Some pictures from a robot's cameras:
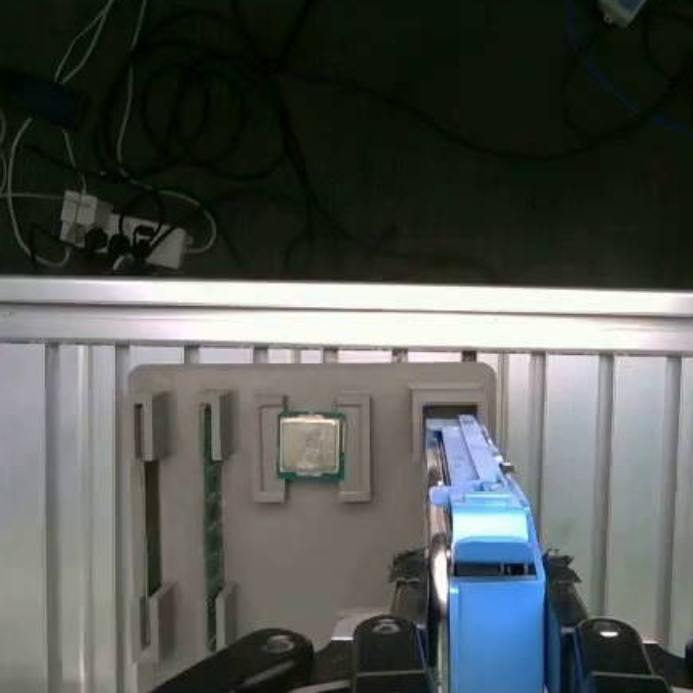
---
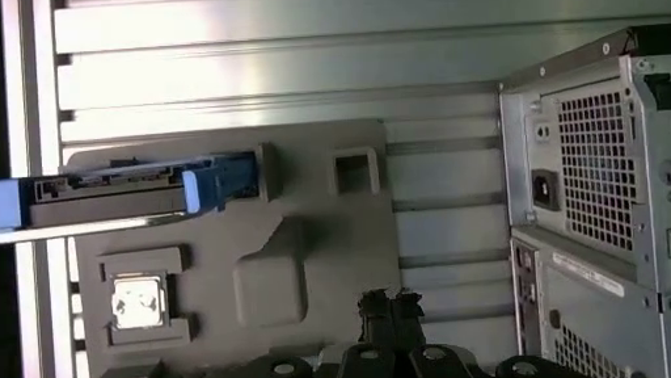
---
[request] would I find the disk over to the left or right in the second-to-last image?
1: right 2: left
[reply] 1: right
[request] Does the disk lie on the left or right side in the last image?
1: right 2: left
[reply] 2: left
